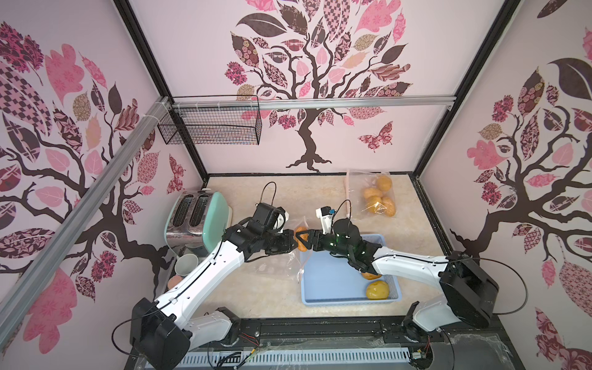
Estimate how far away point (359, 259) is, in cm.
63.9
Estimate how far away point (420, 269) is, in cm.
50.4
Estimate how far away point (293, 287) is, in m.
0.850
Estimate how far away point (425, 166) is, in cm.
120.2
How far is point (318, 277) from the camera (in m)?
0.875
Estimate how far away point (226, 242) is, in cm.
51.9
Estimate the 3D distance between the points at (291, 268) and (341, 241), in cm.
23.3
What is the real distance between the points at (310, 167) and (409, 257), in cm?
80.5
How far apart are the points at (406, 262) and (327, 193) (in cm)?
65.4
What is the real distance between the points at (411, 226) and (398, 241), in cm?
11.6
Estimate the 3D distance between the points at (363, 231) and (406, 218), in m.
0.227
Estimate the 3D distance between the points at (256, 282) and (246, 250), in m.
0.407
